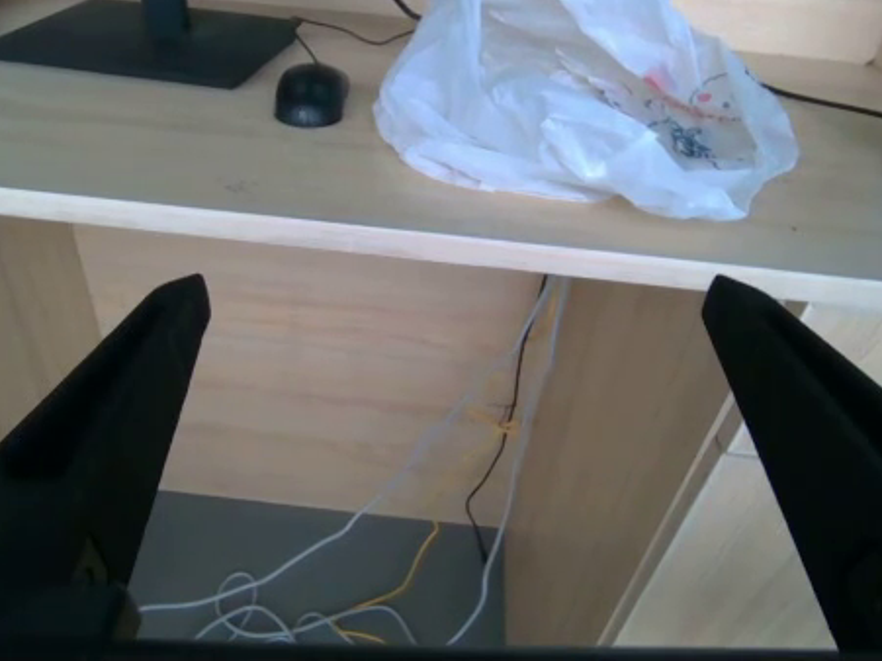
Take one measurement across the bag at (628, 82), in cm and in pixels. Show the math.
Real size ≈ 27.7 cm
Edge pixels: (406, 50), (779, 104)
Apparent size = √((779 - 406)² + (104 - 50)²) = 377 px
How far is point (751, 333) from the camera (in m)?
0.112
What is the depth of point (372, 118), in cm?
48.6
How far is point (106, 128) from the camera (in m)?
0.449
